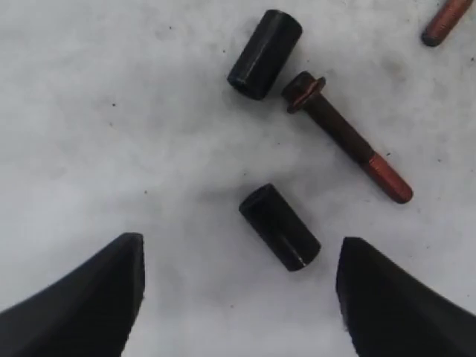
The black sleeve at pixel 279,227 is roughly 1.7 cm across.
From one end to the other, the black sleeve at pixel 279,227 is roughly 3.7 cm.
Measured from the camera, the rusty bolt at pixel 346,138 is 16.2 cm away.
